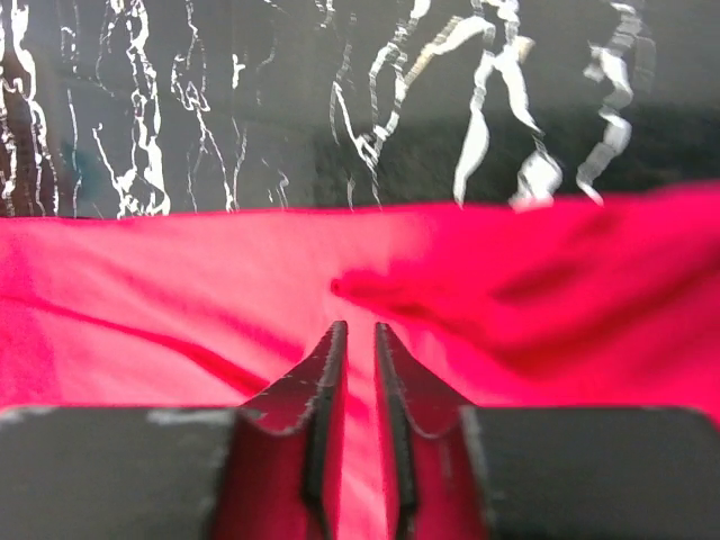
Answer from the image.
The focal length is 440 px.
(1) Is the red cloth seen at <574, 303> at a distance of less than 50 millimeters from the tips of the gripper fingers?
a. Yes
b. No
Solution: b.
